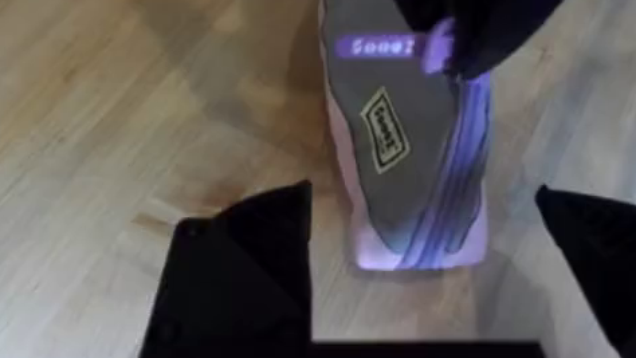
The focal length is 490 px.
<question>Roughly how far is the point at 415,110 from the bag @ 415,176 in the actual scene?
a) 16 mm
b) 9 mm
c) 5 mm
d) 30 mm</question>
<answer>d) 30 mm</answer>
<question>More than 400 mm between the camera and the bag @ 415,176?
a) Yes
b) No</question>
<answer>b) No</answer>
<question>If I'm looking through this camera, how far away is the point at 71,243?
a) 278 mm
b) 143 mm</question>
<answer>a) 278 mm</answer>
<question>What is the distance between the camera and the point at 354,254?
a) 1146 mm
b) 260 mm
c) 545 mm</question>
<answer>b) 260 mm</answer>
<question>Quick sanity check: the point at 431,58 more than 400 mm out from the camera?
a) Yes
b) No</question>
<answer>b) No</answer>
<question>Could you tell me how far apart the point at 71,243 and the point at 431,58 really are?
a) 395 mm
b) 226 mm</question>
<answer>b) 226 mm</answer>
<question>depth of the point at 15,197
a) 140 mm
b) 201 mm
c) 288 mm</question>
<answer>c) 288 mm</answer>
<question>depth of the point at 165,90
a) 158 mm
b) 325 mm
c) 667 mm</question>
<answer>b) 325 mm</answer>
